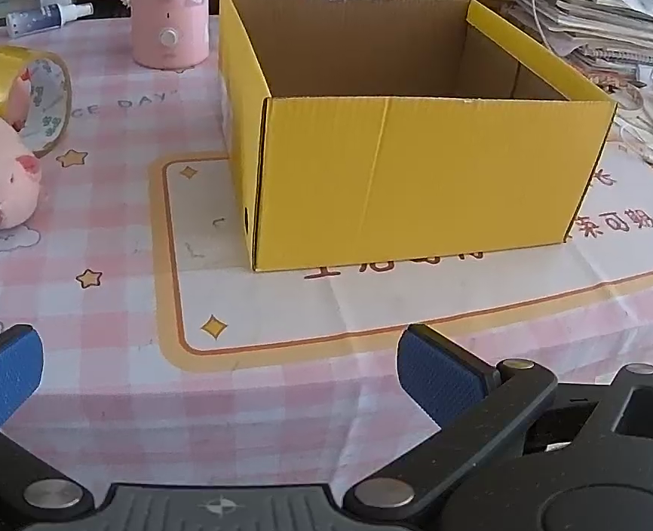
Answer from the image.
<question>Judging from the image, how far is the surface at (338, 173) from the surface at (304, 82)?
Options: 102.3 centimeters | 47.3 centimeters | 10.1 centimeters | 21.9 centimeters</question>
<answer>21.9 centimeters</answer>
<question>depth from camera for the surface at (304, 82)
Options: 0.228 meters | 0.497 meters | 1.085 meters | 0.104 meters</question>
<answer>0.497 meters</answer>
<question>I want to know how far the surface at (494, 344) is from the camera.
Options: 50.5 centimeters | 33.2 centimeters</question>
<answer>33.2 centimeters</answer>
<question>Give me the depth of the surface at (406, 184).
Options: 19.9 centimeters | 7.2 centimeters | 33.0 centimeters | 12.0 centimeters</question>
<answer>33.0 centimeters</answer>
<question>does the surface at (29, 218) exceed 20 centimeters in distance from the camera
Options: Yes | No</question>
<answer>Yes</answer>
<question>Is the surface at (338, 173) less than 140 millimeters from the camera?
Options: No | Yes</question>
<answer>No</answer>
